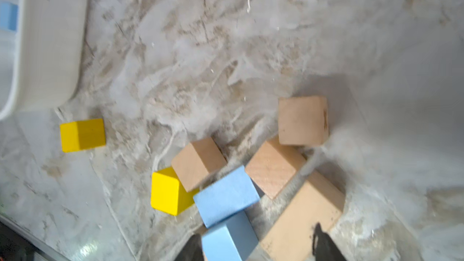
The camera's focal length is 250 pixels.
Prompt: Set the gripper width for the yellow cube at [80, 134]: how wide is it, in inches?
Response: 1.1 in

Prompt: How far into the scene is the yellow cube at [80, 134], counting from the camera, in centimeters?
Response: The camera is 25.8 cm from the yellow cube at [80, 134].

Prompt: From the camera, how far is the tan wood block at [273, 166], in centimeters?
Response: Around 17.1 cm.

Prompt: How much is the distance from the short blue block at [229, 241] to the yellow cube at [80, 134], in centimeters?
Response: Estimated: 19.2 cm.

